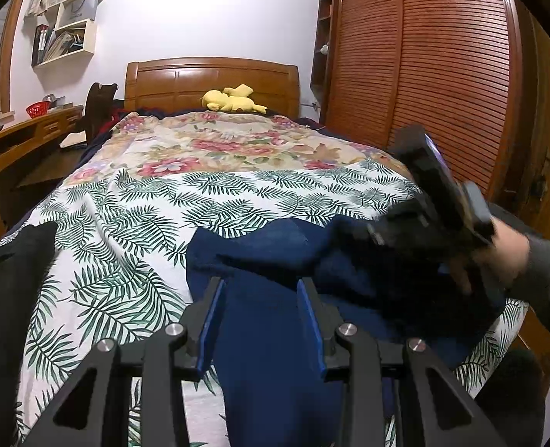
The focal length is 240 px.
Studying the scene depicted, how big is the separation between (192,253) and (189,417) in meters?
0.227

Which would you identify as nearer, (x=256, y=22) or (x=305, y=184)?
(x=305, y=184)

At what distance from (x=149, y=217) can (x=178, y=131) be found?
0.958 m

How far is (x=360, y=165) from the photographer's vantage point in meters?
0.840

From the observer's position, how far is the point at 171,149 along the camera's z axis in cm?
88.6

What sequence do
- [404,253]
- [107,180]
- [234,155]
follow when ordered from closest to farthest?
[404,253], [107,180], [234,155]

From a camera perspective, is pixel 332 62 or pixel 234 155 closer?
pixel 234 155

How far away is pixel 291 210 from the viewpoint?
1.716 feet

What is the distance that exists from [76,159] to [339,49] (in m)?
1.921

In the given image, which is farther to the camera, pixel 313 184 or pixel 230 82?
pixel 230 82

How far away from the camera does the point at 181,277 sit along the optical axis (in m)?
0.304

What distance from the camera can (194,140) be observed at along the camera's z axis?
104.9 cm

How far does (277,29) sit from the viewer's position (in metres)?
1.574

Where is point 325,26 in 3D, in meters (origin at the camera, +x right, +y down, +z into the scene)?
(0.480, -1.775, 1.550)

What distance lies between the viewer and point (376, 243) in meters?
0.229

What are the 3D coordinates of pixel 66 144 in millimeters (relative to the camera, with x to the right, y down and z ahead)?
(-1323, -509, 1005)

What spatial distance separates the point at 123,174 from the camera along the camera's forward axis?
0.540m

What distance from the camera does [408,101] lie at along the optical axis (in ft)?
3.170

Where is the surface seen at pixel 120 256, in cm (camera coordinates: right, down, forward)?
(-22.4, 4.8, 29.0)

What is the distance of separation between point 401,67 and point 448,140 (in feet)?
1.619

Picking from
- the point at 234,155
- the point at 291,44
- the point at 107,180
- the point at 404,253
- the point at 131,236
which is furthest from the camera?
the point at 291,44

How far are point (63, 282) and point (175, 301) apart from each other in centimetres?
18.9

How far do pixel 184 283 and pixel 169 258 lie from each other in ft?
0.204
